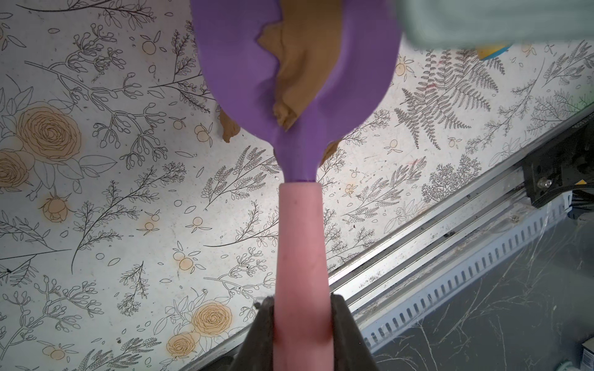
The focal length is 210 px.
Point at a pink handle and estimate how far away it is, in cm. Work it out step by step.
Location: (304, 342)
Edges: (276, 276), (328, 276)
Size in pixels = 328 - 276 = 52 px
Real size ≈ 1.9 cm
Distance = focal length * real size / size in pixels = 210 * 1.9 / 52 = 7.7 cm
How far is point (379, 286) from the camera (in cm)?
25.7
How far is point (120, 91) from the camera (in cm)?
16.2
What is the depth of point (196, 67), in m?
0.169
